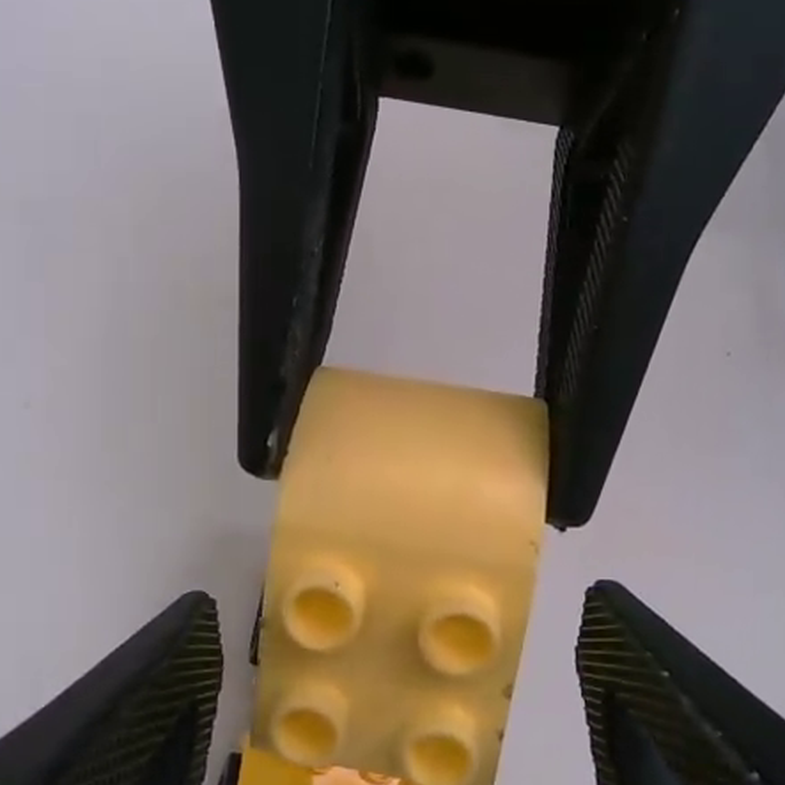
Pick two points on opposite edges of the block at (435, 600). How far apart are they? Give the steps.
Physical span ≈ 3.0 cm
Endpoints: (267, 576), (530, 614)
Span in the image = √((530 − 267)² + (614 − 576)²) = 266 px
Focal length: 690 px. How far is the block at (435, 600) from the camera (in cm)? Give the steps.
Distance = focal length × physical span / span in the image = 690 × 3.0 / 266 = 7.8 cm
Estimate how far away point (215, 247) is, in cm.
27.0
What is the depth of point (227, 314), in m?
0.257
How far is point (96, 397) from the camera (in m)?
0.226
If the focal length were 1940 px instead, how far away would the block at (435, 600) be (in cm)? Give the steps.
Distance = focal length × physical span / span in the image = 1940 × 3.0 / 266 = 21.9 cm
